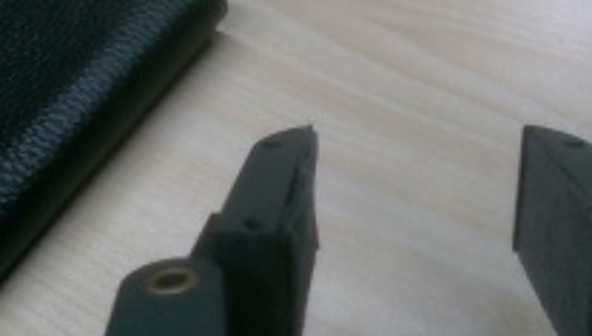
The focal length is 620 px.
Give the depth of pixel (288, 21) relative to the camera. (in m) around 0.180 m
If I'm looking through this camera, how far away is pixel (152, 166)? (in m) around 0.158 m
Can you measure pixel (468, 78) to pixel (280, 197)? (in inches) around 3.7 in
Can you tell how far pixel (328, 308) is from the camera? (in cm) around 12.7 cm
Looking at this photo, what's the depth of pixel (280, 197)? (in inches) around 3.1 in
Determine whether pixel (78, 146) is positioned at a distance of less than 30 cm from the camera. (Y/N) Y
